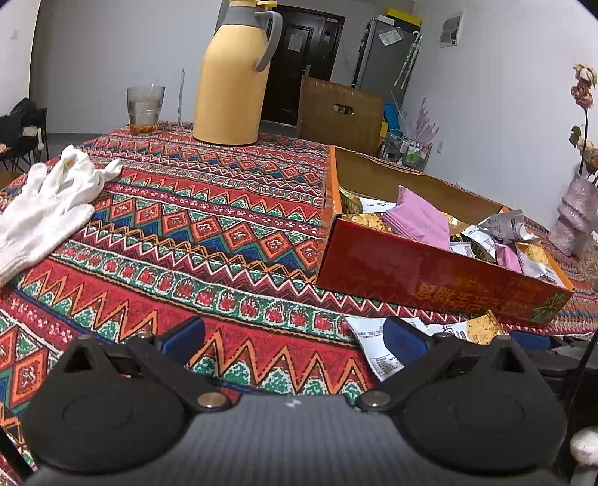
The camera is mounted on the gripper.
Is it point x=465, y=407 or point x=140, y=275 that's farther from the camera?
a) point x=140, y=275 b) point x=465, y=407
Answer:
a
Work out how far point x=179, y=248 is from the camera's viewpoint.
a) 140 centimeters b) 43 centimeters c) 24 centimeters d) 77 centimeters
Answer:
c
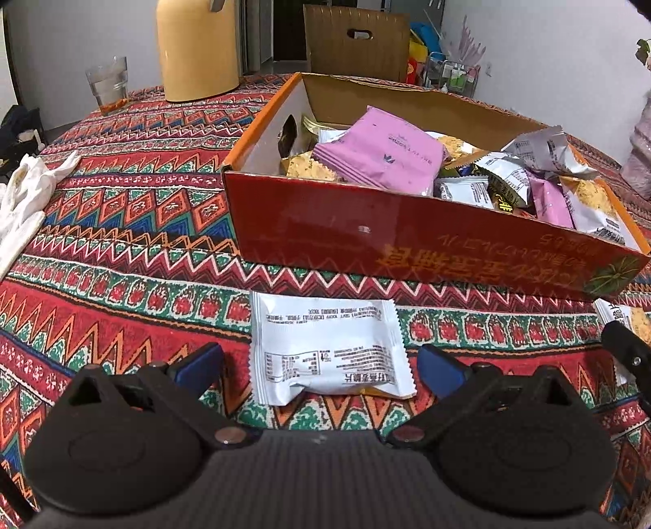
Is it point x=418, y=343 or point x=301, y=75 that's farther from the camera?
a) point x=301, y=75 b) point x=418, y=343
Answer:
a
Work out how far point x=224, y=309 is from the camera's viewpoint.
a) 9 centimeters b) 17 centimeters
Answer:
b
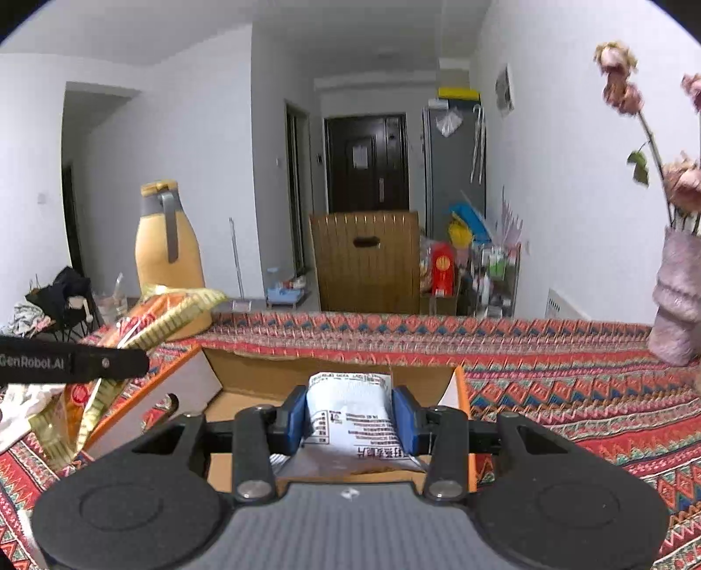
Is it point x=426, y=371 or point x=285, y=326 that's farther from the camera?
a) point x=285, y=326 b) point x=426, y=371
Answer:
a
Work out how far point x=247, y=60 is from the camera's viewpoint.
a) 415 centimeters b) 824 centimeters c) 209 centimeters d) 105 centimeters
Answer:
c
